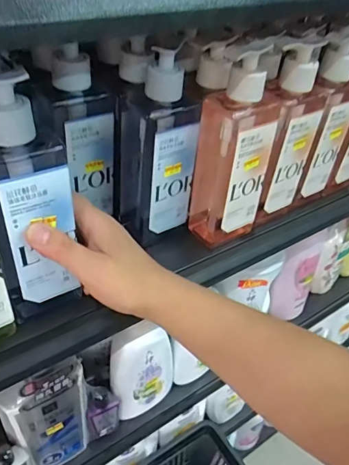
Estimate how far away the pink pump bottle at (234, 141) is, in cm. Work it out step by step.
Opposite edges: (257, 40), (209, 246)
Actual span ≈ 22.7 cm
Span in the image = √((257 - 209)² + (246 - 40)²) = 212 px
Focal length ≈ 420 px
Distance = focal length · actual span / span in the image = 420 · 22.7 / 212 = 45.0 cm
